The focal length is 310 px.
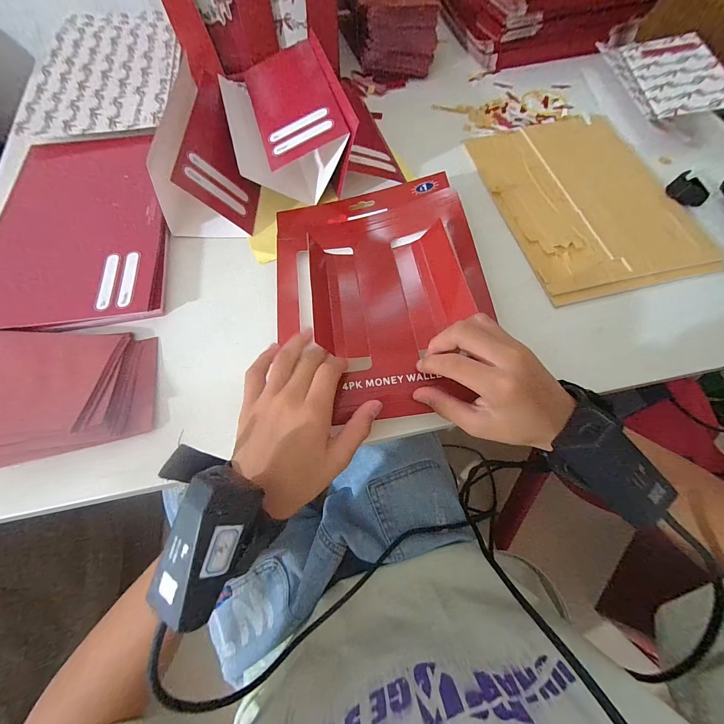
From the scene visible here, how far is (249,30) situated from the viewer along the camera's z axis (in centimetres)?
38.3

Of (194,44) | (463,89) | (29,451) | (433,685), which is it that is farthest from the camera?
(463,89)

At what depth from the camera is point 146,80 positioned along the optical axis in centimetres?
41.5

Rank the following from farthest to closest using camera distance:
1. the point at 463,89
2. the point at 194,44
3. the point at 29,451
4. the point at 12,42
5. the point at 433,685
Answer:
the point at 12,42
the point at 463,89
the point at 194,44
the point at 29,451
the point at 433,685

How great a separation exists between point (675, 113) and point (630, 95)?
0.063 metres

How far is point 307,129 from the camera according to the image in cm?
31.4

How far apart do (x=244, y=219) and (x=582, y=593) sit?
2.626ft

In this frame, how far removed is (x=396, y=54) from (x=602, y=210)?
35.6 centimetres

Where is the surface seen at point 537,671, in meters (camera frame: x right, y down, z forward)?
(0.122, 0.216, 0.217)

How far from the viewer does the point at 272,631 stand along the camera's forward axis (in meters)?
0.301

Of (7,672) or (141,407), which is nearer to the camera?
(141,407)

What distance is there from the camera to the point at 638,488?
0.572 feet

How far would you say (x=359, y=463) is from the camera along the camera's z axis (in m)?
0.378

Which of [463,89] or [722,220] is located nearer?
[722,220]

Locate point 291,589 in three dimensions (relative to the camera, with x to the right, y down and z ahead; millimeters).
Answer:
(-73, 236, 321)

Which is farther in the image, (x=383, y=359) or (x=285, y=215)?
(x=285, y=215)

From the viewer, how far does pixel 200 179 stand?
0.307m

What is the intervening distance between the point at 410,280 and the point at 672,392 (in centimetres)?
54.0

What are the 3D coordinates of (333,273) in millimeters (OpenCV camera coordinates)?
(-28, -85, 299)

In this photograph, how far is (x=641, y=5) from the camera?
0.437m

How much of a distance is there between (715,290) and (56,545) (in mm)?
872

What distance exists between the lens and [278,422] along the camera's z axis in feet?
0.665

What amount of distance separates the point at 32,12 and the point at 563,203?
0.853 m
